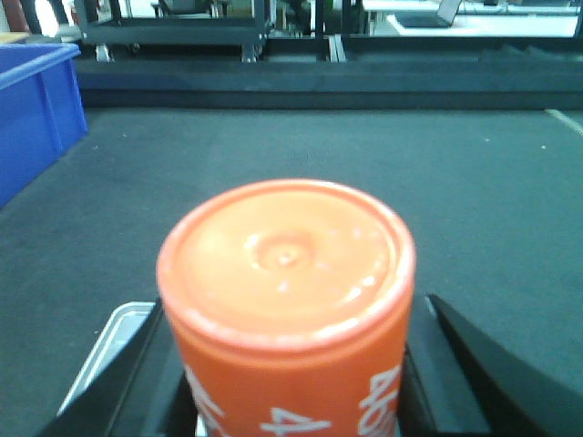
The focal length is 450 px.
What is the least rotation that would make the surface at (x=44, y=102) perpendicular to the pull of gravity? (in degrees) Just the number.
87
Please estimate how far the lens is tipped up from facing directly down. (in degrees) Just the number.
57
